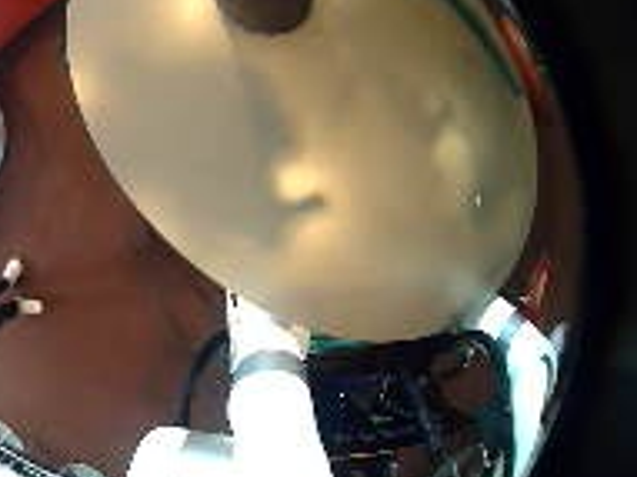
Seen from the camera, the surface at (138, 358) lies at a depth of 104.0 centimetres.
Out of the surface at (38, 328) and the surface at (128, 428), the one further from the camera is the surface at (128, 428).
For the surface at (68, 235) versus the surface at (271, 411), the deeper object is the surface at (68, 235).
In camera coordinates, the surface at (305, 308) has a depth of 34.6 centimetres.
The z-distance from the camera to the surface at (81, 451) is 109.7 centimetres.
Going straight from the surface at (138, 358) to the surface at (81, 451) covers 161.9 centimetres.
